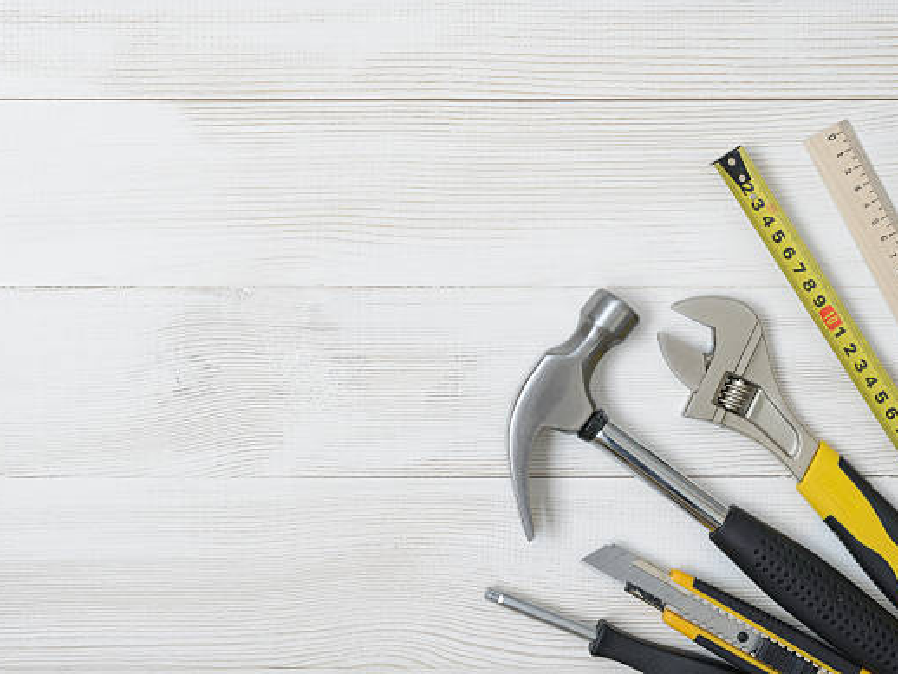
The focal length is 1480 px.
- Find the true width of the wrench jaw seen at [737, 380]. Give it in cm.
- Something like 5.4 centimetres.
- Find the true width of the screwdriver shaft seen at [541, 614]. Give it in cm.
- Something like 0.7 centimetres.
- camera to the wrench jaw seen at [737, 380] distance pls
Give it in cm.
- Somewhere near 78.1 centimetres.
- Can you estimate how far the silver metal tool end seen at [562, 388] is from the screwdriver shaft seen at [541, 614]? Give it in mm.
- ~123 millimetres
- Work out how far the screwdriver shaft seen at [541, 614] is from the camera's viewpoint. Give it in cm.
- Somewhere near 78.6 centimetres.
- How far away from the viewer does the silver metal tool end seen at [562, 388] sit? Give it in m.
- 0.765 metres from the camera.
